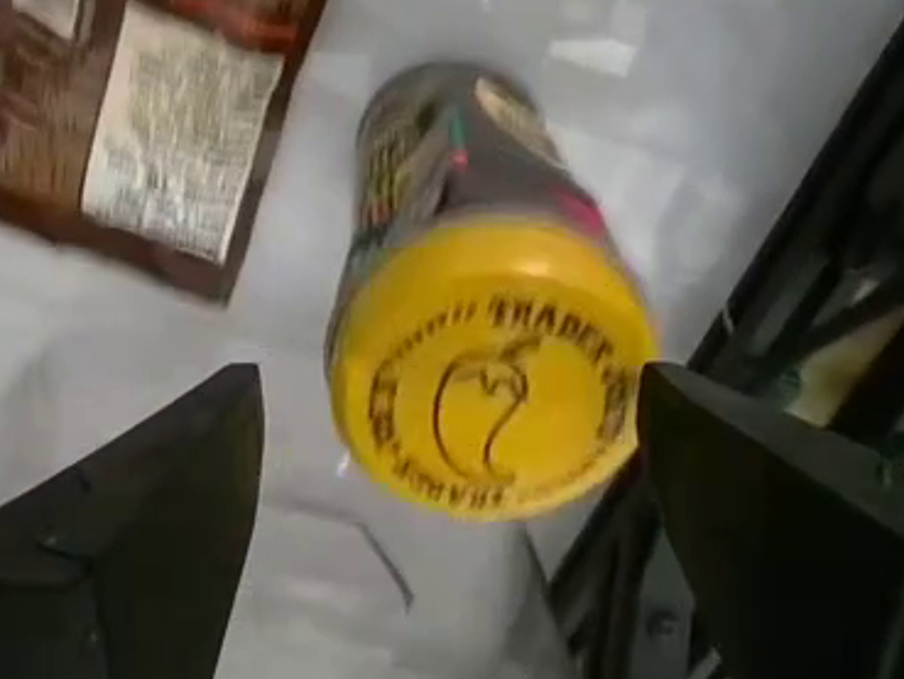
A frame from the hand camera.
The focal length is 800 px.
Q: To point my fingers straight at the brown packet seen at [162, 62], up or down in my image?
Options: down | up
A: up
Q: Quick one: gripper-relative move to the yellow-lidded jar seen at [491, 386], all three components?
A: 0.4 centimeters right, 0.1 centimeters up and 0.1 centimeters forward
Q: How far do I shift left or right to line up with the brown packet seen at [162, 62]?
Options: 6.4 centimeters left | 6.4 centimeters right
A: 6.4 centimeters left
Q: In gripper-forward terms, how far away is the brown packet seen at [162, 62] from the tips?
Options: 9.7 centimeters | 17.6 centimeters | 5.4 centimeters
A: 9.7 centimeters
